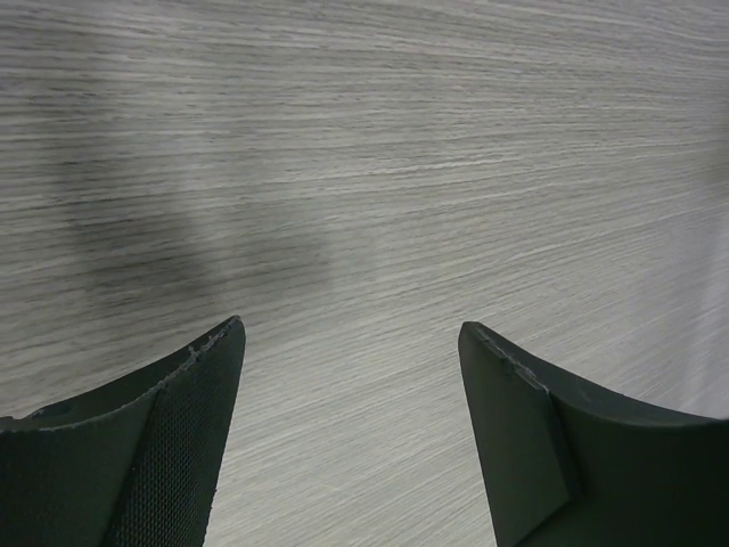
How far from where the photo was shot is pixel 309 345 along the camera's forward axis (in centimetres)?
18.3

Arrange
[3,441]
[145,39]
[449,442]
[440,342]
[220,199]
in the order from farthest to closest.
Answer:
[449,442], [440,342], [220,199], [145,39], [3,441]

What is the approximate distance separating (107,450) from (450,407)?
0.20 metres

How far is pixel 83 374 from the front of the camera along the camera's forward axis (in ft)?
0.46

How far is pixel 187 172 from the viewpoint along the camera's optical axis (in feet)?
0.47

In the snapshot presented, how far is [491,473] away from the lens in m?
0.12

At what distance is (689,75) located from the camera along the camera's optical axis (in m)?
0.30

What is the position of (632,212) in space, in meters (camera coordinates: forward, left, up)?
(0.298, -0.180, 0.043)

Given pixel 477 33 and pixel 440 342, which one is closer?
pixel 477 33

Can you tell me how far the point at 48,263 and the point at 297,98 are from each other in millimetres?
94

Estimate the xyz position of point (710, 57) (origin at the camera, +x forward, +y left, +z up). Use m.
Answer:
(0.304, -0.237, 0.150)

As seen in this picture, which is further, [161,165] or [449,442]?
[449,442]

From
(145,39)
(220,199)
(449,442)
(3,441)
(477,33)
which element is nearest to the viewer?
(3,441)

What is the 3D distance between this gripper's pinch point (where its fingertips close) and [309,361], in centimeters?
4.4

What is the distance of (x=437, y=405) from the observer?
0.24 meters

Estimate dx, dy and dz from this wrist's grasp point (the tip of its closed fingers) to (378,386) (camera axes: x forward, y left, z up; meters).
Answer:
(0.060, -0.009, -0.034)

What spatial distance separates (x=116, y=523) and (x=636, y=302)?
357mm

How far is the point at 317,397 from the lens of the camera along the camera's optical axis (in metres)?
0.19

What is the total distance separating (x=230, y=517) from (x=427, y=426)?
0.10m

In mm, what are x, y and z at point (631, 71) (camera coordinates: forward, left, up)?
(260, -156, 120)

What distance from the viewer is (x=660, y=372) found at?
1.274 feet

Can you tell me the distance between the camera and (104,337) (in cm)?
14.0

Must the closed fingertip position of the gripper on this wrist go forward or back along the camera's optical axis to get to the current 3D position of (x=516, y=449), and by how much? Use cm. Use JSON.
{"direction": "back", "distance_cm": 5.0}

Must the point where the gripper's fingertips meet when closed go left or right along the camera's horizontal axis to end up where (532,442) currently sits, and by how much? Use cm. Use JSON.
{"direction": "right", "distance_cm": 3.7}

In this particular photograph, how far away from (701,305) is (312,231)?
40.5 cm

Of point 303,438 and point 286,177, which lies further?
point 303,438

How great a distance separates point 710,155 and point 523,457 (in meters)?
0.36
